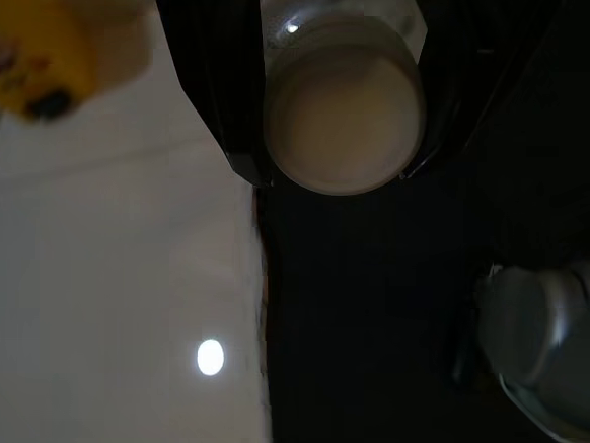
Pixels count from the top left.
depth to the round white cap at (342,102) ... 8 cm
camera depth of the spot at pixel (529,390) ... 26 cm
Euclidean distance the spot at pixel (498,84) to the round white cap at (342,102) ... 3 cm
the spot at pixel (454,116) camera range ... 8 cm
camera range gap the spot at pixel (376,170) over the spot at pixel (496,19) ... 3 cm
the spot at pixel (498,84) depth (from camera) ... 7 cm
